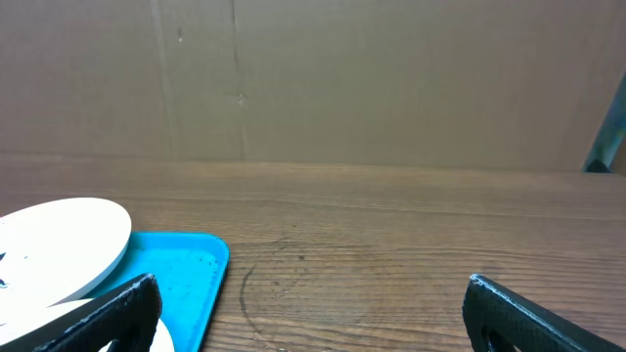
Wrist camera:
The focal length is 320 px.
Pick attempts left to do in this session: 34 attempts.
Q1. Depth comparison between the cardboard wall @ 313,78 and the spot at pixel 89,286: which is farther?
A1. The cardboard wall @ 313,78

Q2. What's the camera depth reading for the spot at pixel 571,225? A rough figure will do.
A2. Roughly 18 inches

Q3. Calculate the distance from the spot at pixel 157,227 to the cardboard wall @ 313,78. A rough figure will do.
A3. Roughly 14 inches

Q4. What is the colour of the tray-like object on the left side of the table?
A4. The tray-like object is bright blue.

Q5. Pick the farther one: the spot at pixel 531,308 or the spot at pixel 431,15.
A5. The spot at pixel 431,15

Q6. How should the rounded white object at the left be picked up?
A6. Grasp it gently by its edge.

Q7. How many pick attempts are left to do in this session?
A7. There are 34 attempts left to do.

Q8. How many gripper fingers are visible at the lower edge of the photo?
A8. Two gripper fingers are visible.

